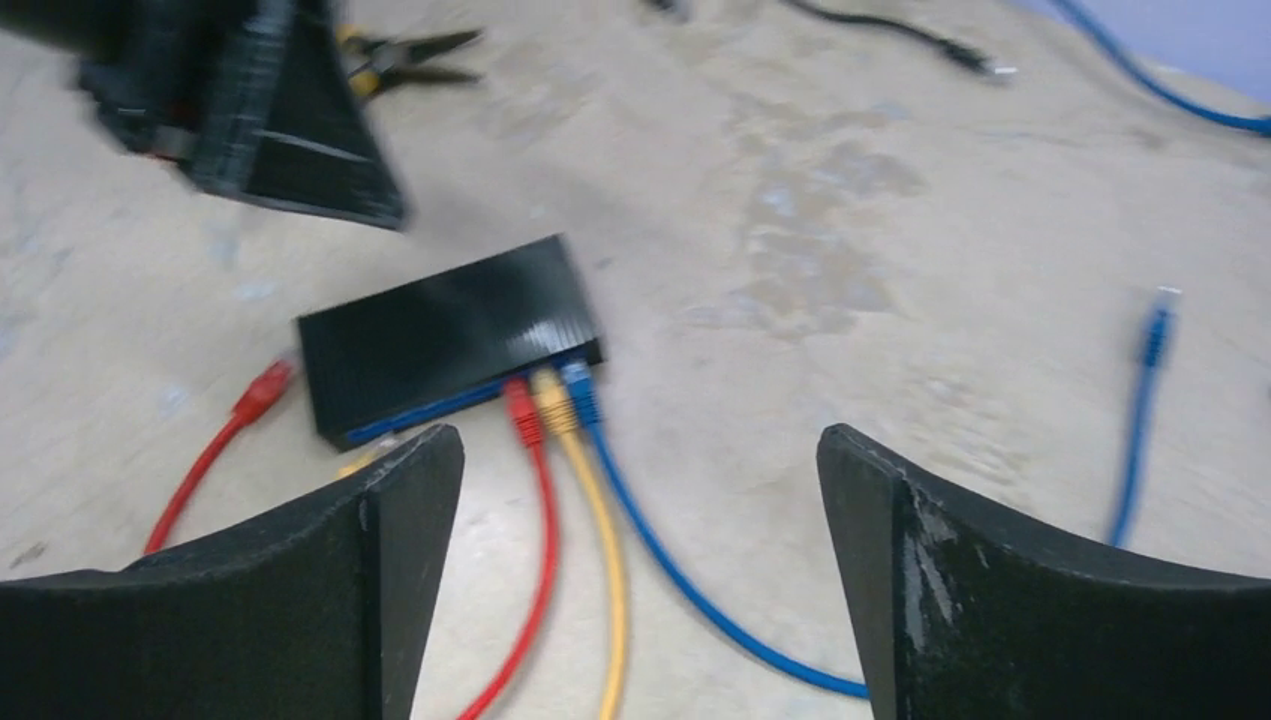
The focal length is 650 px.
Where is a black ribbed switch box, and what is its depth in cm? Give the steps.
Position in the image: (417, 348)
Opposite edges: (309, 387), (585, 299)
Span in the image = sqrt((585 - 309)^2 + (387 - 299)^2) = 290 px
Physical span ≈ 13.6 cm
Depth = focal length * physical span / span in the image = 650 * 13.6 / 290 = 30.5 cm
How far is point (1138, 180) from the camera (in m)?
0.38
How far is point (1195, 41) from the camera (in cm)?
40.8
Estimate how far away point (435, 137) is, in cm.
39.9
